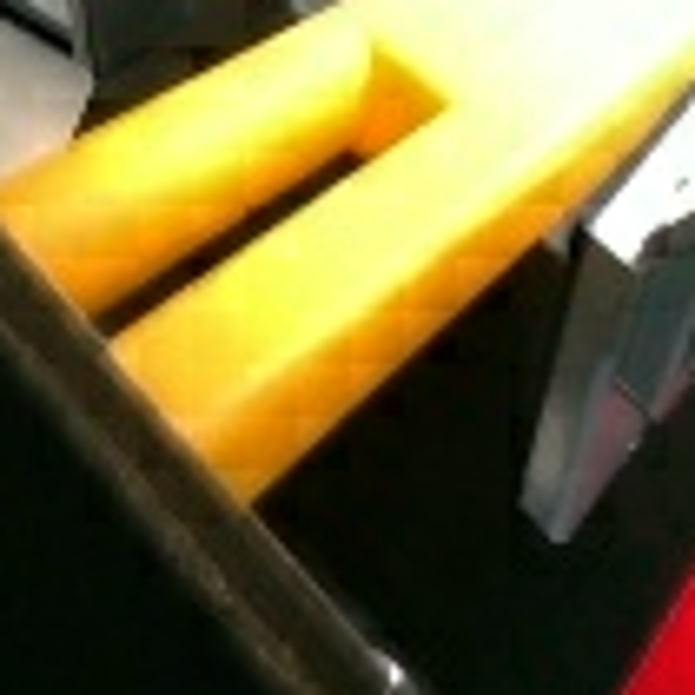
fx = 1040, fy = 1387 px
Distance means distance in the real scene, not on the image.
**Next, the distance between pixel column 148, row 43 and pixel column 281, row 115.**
4.1 cm

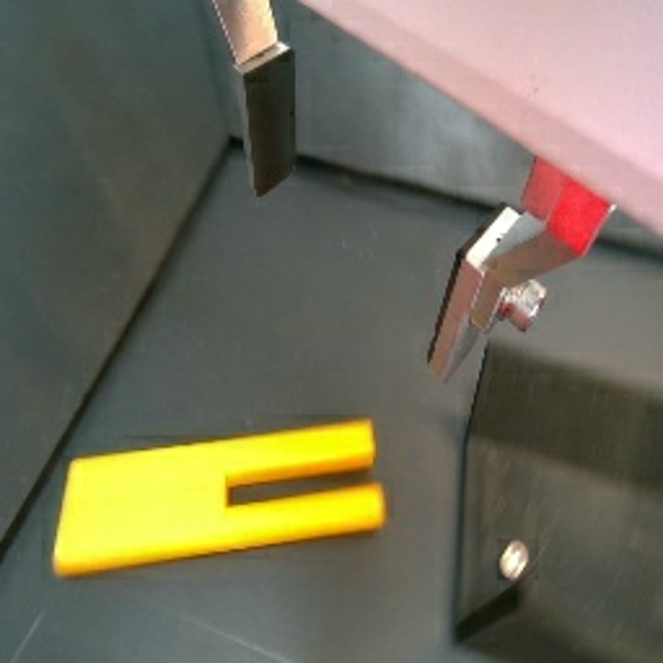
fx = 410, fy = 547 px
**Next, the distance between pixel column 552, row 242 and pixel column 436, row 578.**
14.2 cm

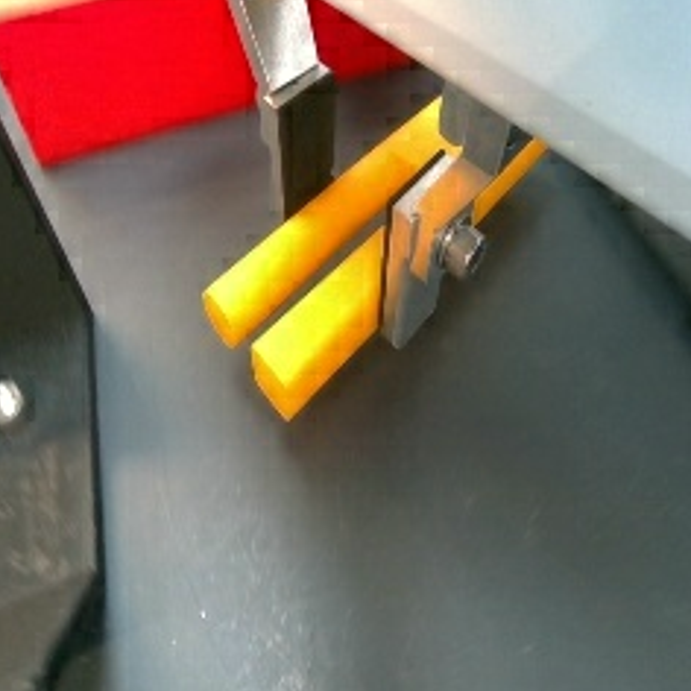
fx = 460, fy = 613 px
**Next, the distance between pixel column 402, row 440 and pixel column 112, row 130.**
16.7 cm

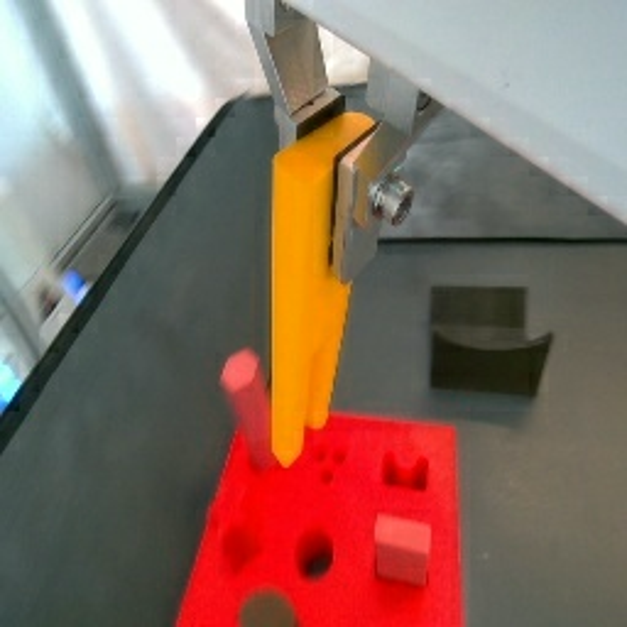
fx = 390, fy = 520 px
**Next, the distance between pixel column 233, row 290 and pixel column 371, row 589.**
33.0 cm

